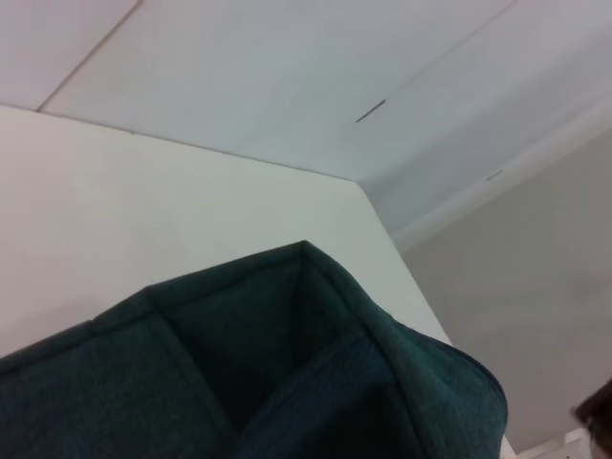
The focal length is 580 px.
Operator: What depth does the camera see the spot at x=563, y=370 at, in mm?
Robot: I'd say 1380 millimeters.
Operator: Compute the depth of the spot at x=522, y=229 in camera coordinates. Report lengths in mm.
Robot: 1388 millimeters from the camera.
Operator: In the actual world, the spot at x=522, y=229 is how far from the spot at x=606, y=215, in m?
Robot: About 0.178 meters, straight-line.
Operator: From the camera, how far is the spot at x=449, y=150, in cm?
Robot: It's roughly 94.7 centimeters from the lens.
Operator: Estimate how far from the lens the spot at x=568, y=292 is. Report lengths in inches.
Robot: Close to 53.7 inches.
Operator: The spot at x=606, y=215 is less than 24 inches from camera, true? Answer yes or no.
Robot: No.
